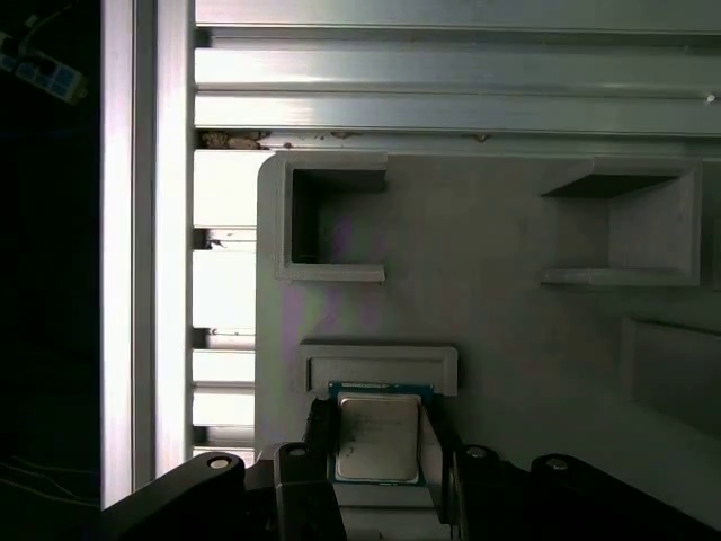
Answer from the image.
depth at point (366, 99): 0.177 m
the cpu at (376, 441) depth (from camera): 0.157 m
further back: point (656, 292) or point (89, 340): point (89, 340)
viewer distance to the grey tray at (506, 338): 0.170 m
